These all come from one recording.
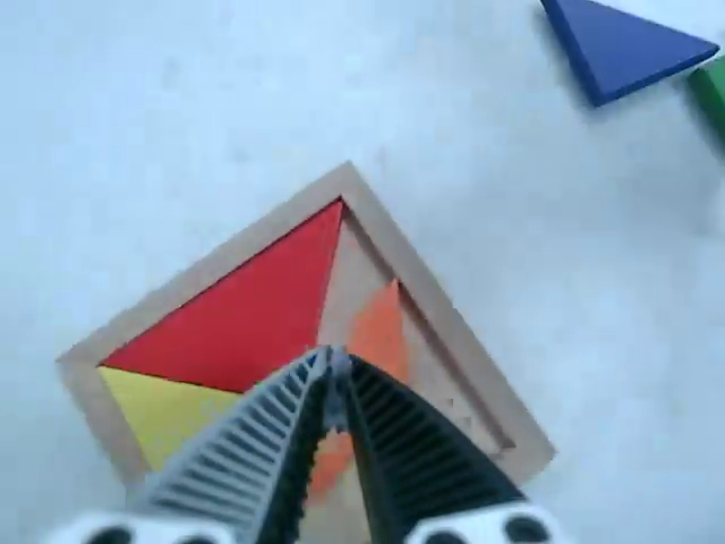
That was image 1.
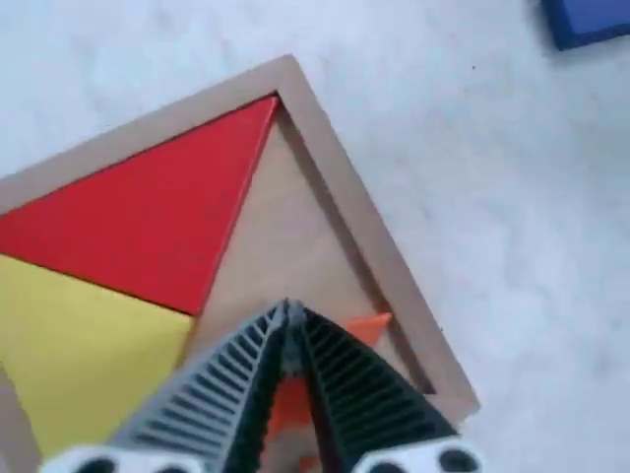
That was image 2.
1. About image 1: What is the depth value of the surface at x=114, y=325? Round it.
0.17 meters.
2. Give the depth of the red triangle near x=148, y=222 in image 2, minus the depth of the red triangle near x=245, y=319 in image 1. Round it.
-0.05 meters.
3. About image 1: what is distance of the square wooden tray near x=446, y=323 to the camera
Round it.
0.17 meters.
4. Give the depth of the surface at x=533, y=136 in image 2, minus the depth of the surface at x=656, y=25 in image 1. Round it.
-0.03 meters.
